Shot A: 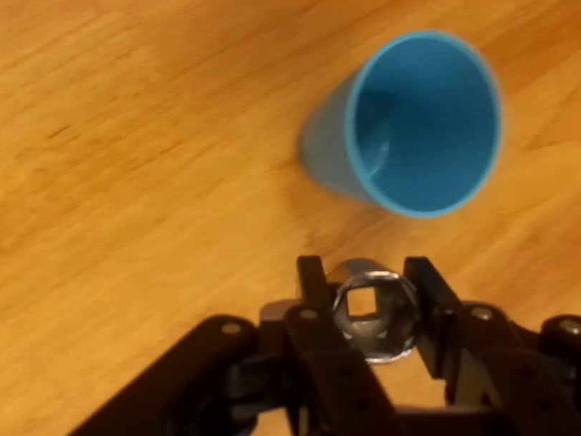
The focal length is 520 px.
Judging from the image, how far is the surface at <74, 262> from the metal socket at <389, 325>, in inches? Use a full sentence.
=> The actual distance between the surface at <74, 262> and the metal socket at <389, 325> is close to 6.6 in.
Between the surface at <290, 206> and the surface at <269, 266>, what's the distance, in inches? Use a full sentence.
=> The actual distance between the surface at <290, 206> and the surface at <269, 266> is close to 1.4 in.
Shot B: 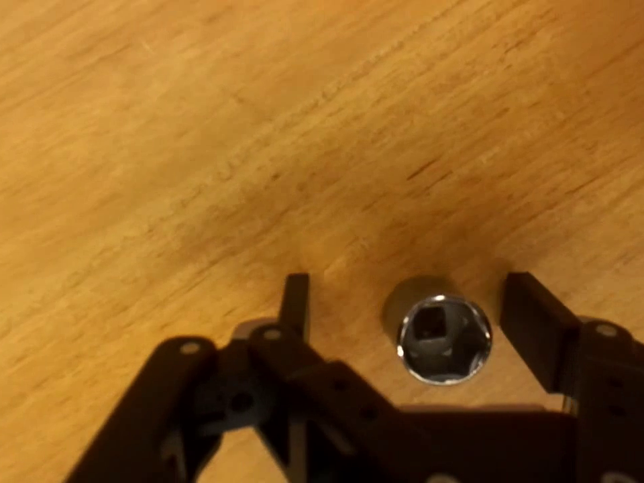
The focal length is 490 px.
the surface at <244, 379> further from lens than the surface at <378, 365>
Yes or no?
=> No
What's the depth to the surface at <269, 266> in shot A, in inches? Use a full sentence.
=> Looking through the camera, the surface at <269, 266> in shot A is about 11.3 in away.
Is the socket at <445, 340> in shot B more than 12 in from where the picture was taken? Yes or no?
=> No
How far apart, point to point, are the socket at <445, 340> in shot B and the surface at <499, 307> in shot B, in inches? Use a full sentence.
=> Taking depth into account, the socket at <445, 340> in shot B and the surface at <499, 307> in shot B are 1.1 in apart.
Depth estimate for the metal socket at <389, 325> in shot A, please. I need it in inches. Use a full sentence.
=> The metal socket at <389, 325> in shot A lies at roughly 6.3 in from the camera.
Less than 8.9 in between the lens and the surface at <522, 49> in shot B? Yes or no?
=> Yes
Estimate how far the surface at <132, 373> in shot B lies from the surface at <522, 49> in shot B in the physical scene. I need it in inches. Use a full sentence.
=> The Euclidean distance from the surface at <522, 49> in shot B to the surface at <132, 373> in shot B measures 6.3 in.
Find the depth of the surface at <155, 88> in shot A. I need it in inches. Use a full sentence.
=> From where the picture was taken, the surface at <155, 88> in shot A is about 10.4 in away.
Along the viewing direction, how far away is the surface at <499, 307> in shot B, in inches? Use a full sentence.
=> The range from the camera to the surface at <499, 307> in shot B is 6.3 in.
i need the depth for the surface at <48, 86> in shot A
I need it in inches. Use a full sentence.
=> The surface at <48, 86> in shot A is at a depth of 9.8 in.
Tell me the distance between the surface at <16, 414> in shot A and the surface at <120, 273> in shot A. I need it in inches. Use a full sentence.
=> The actual distance between the surface at <16, 414> in shot A and the surface at <120, 273> in shot A is close to 3.3 in.
